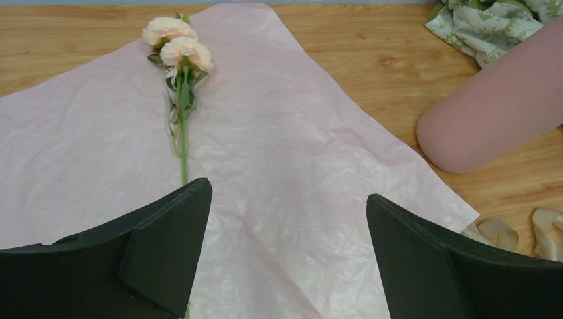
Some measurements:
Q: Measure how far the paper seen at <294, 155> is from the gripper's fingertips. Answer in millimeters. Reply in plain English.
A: I estimate 282 mm.
